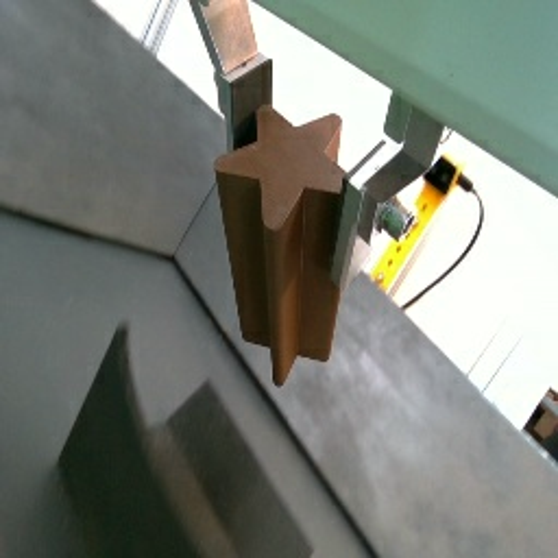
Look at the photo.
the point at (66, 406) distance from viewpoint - 219 mm
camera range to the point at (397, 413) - 380 mm
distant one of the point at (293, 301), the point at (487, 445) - the point at (487, 445)
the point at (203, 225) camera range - 509 mm
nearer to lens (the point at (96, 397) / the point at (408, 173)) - the point at (408, 173)
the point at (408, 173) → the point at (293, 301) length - 61 mm
